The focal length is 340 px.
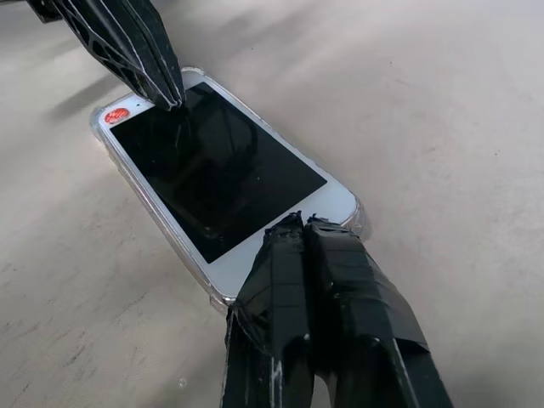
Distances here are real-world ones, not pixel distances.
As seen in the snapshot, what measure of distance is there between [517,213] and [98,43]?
169 millimetres

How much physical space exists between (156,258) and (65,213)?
0.042m

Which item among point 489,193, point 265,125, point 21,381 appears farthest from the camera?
point 265,125

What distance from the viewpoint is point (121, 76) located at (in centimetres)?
14.7

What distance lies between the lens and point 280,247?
0.074m

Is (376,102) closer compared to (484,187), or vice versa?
(484,187)

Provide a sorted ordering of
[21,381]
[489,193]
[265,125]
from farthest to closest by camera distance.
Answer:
[265,125], [489,193], [21,381]

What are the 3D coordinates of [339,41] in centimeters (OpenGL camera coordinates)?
(3.5, 8.1, -16.8)

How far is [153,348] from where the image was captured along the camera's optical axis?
94 millimetres

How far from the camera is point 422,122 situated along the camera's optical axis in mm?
136

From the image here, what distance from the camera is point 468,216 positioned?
0.112 m

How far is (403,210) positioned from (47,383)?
11.9 centimetres

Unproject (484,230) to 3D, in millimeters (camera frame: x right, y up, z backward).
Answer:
(70, -9, -109)

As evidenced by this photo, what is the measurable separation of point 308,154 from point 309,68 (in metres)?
0.053

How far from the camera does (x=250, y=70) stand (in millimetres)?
158

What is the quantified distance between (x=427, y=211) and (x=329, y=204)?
3.3 cm

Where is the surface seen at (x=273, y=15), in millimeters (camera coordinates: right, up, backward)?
(2, 102, -184)

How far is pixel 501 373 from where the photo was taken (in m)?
0.085

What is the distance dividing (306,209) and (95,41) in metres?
0.109

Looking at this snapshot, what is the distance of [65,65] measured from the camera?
173mm

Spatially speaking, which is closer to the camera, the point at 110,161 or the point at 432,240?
the point at 432,240

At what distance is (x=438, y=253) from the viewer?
0.344 ft

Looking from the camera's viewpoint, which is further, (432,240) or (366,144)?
(366,144)
